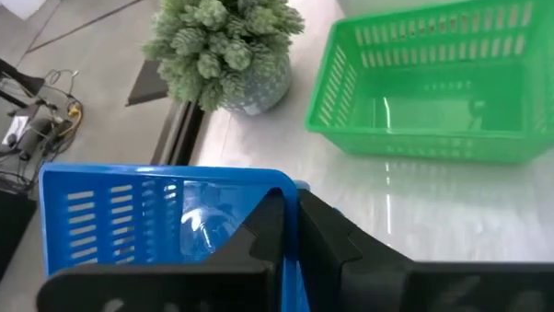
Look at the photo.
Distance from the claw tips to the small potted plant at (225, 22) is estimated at 185 millimeters.
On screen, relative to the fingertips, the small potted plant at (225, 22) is higher.
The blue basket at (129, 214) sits 170 millimeters from the camera.
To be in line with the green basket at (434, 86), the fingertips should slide 134 millimeters right.
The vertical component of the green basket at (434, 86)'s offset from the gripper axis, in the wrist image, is 20 millimeters up.
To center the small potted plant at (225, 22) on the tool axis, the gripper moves 40 millimeters left and 70 millimeters up.
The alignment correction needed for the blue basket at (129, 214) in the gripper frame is 87 millimeters left and 38 millimeters down.
